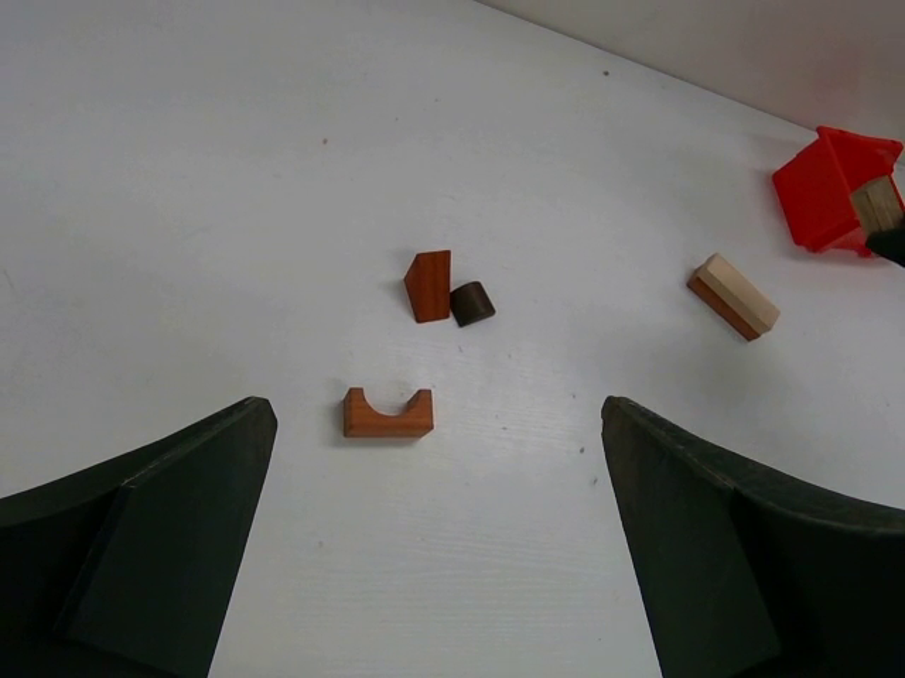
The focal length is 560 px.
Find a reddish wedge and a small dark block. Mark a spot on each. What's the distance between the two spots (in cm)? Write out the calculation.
Reddish wedge: at (429, 286), depth ≈ 43.2 cm
Small dark block: at (473, 302), depth ≈ 44.7 cm
Offset across the image ≈ 3.7 cm
Depth offset = 44.7 - 43.2 = 1.5 cm
Distance = √(offset across the image² + depth offset²) = √(3.7² + 1.5²) = 4.0 cm
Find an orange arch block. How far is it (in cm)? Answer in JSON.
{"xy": [388, 413], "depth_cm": 40.8}
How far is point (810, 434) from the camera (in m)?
0.544
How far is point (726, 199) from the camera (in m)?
0.627
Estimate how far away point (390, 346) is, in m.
0.427
